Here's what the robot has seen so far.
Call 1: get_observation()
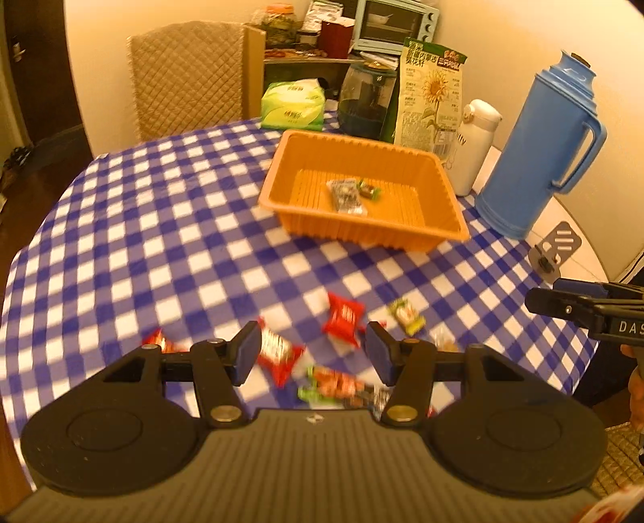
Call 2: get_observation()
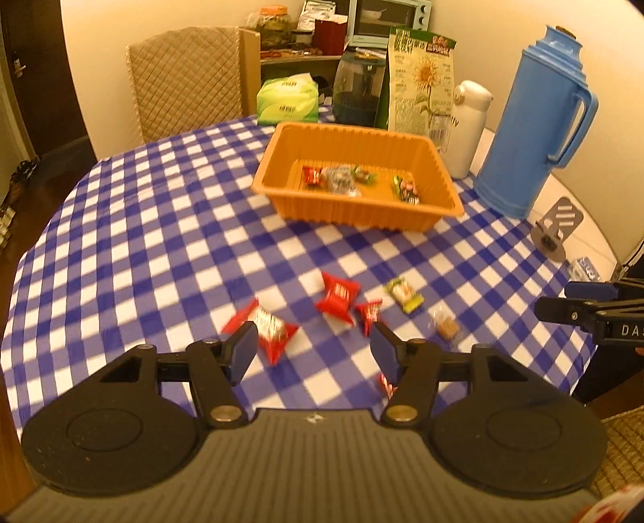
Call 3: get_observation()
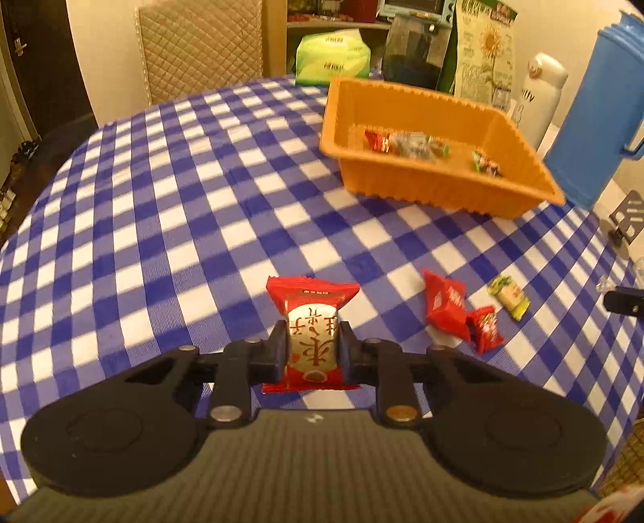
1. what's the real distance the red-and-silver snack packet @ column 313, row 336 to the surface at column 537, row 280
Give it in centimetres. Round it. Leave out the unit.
26
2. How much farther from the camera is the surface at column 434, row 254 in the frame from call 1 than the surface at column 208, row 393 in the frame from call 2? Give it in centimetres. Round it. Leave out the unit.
35
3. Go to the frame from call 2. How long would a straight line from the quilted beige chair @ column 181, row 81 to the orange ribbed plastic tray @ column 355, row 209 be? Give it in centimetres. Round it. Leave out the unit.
95
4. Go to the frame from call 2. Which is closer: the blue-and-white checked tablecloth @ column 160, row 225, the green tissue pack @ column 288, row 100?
blue-and-white checked tablecloth
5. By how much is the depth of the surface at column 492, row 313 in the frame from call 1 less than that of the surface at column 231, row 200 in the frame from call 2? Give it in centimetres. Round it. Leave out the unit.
8
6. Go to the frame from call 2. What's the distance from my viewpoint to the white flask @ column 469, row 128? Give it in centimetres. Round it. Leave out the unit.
44
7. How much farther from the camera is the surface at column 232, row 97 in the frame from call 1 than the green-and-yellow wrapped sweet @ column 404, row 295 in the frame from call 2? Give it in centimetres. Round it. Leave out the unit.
68
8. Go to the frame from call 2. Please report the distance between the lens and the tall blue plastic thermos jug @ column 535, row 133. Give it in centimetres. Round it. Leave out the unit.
35
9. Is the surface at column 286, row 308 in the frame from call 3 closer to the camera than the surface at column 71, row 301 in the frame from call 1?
Yes.
